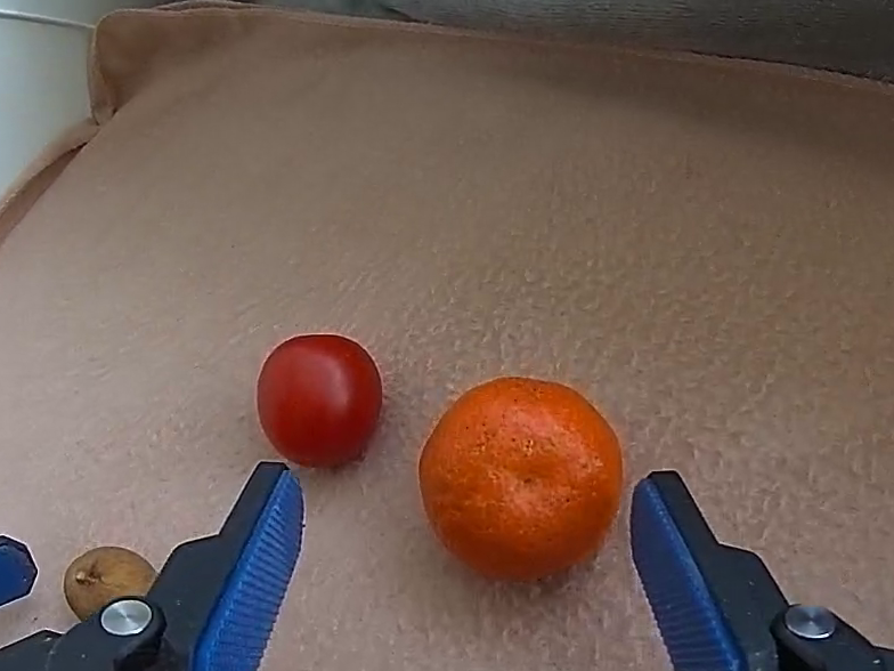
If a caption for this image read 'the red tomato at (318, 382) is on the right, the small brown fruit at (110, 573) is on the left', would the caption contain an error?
No.

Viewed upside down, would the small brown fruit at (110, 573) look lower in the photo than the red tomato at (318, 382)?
No.

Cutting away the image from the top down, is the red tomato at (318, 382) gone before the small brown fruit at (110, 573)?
Yes.

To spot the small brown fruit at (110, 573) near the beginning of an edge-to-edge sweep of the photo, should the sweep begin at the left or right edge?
Left.

